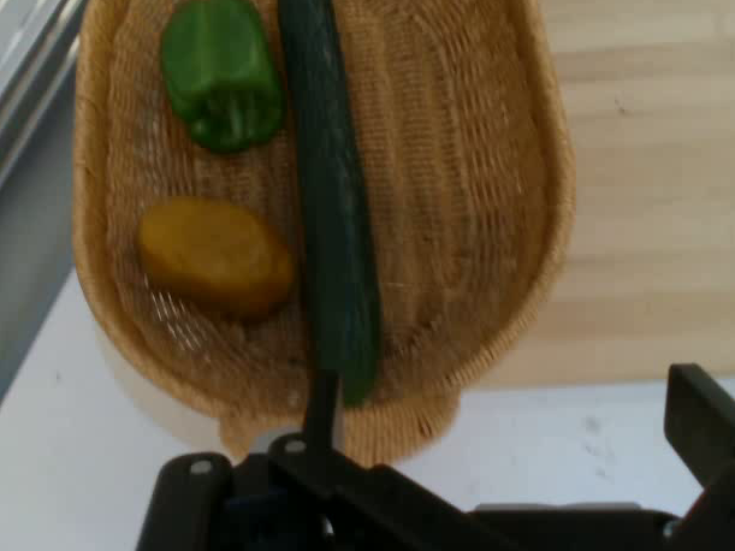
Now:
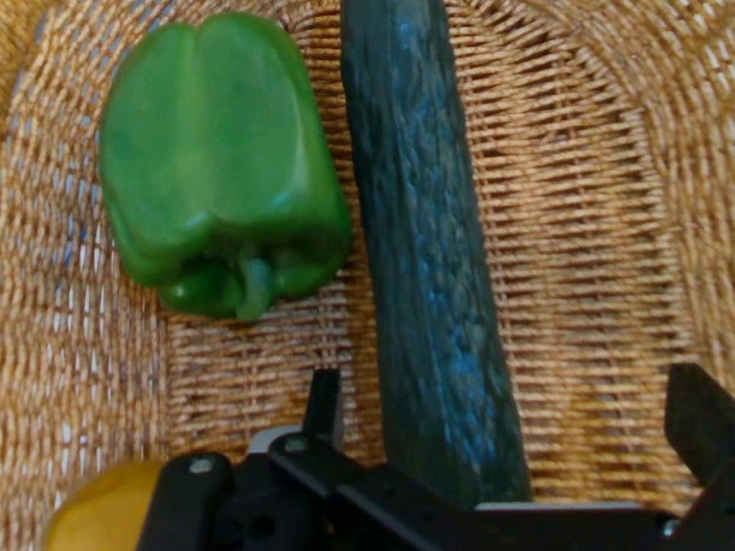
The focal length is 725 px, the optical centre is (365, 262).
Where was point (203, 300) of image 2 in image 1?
[212, 137]
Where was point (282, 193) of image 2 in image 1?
[245, 67]
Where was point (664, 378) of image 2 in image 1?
[449, 174]
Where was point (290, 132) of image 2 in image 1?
[249, 40]
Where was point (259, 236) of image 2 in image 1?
[235, 90]
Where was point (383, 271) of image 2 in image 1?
[297, 110]
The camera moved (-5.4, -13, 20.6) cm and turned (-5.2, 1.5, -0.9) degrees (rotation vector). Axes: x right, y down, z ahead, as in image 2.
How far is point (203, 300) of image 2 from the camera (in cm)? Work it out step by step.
Same point in image 1: (212, 137)
Lens distortion: small
With the camera's turn undone = (212, 137) rotated by (5.2, -1.5, 0.9) degrees = (191, 64)
Disparity in y = 64 - 300 = -236 px
Pixels from centre = 64 - 262 = -198 px
Depth = (focal length * move down - pixels from centre * move ahead) / disparity = (725 * (-13) - (-198) * 20.6) / (-236) = (-9425 - (-4078.8)) / (-236) = -5346.2 / (-236) = 22.7 cm
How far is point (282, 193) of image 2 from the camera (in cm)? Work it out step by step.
Same point in image 1: (245, 67)
Lens distortion: small
With the camera's turn undone = (245, 67) rotated by (5.2, -1.5, 0.9) degrees = (225, -9)
Disparity in y = -9 - 193 = -202 px
Pixels from centre = -9 - 262 = -271 px
Depth = (focal length * move down - pixels from centre * move ahead) / disparity = (725 * (-13) - (-271) * 20.6) / (-202) = (-9425 - (-5582.6)) / (-202) = -3842.4 / (-202) = 19.0 cm
